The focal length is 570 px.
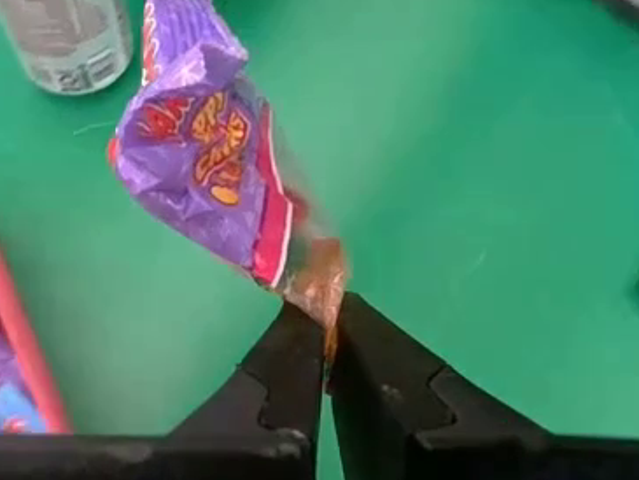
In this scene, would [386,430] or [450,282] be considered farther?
[450,282]

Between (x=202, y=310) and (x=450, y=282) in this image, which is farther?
(x=450, y=282)

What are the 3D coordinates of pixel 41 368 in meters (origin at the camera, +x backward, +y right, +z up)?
(-0.242, -0.125, -0.058)

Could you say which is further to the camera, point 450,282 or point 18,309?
point 450,282

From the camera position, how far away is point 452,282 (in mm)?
319

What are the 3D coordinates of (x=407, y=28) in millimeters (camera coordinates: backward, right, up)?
(-372, 55, 137)

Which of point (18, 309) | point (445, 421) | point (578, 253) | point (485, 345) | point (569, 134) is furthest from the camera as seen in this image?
point (569, 134)

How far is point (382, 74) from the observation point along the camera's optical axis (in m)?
0.357

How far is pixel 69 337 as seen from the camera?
271 mm

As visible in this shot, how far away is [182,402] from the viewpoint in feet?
0.893

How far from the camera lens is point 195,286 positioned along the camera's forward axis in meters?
0.291

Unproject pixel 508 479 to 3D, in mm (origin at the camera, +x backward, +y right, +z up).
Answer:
(-42, 13, -17)

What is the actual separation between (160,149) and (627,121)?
376 millimetres

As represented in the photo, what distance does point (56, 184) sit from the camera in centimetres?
29.5

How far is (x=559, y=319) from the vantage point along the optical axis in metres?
0.324

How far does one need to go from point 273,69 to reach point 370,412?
11.84 inches

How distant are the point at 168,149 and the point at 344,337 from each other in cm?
3.8

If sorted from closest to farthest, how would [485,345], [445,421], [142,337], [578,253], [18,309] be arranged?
1. [445,421]
2. [18,309]
3. [142,337]
4. [485,345]
5. [578,253]

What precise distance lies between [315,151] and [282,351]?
0.858 ft

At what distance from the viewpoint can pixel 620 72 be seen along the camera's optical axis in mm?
390

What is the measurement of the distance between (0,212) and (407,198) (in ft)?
0.736

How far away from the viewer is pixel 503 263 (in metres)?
0.328
